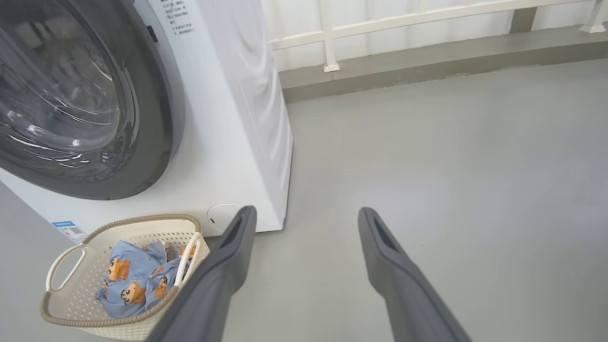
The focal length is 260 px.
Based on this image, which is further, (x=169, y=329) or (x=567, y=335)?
(x=567, y=335)

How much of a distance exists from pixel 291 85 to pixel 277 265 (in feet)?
2.66

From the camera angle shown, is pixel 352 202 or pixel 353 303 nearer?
pixel 353 303

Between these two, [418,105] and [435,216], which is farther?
[418,105]

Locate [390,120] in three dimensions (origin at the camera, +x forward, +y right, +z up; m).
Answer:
(0.892, 0.294, 0.173)

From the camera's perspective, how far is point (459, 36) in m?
1.20

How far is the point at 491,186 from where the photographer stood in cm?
59.5

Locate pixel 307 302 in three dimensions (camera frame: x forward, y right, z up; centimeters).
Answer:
(47.5, 0.6, -24.1)

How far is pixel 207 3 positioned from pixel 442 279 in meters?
0.57

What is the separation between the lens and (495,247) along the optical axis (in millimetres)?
483

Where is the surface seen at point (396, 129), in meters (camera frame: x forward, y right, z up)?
(0.845, 0.299, 0.135)

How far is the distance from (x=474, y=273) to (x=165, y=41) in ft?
2.01

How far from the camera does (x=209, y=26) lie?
0.34m

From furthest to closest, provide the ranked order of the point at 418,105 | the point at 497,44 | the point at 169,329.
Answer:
the point at 497,44
the point at 418,105
the point at 169,329

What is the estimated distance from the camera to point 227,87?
0.38 meters

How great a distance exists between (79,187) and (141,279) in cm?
21.1

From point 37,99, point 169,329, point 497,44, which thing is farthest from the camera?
point 497,44

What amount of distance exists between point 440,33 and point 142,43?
4.319ft

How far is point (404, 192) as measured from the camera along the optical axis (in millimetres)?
634

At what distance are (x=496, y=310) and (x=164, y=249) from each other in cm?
62.0

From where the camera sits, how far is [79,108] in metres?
0.46

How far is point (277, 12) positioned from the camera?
1.11 meters

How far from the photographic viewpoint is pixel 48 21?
0.35 m
